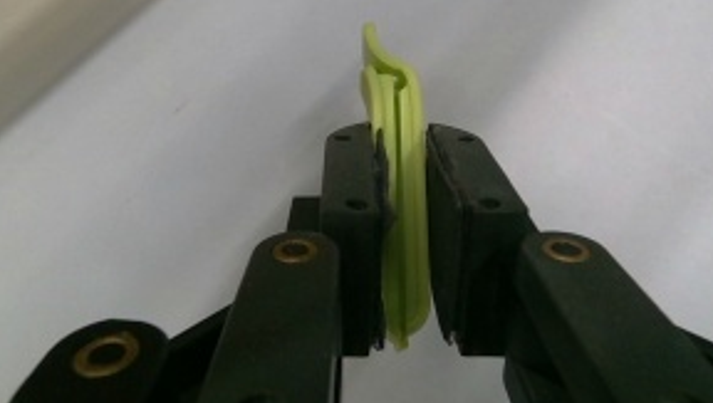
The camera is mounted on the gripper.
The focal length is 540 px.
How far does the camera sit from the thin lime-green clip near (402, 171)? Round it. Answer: 9 cm
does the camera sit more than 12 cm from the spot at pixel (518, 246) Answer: No
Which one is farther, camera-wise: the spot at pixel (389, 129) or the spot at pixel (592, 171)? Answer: The spot at pixel (592, 171)
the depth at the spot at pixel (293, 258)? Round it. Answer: 7 cm
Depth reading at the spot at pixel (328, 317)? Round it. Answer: 6 cm
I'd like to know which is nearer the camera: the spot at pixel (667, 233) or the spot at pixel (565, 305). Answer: The spot at pixel (565, 305)
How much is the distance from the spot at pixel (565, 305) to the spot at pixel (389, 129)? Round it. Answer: 4 cm
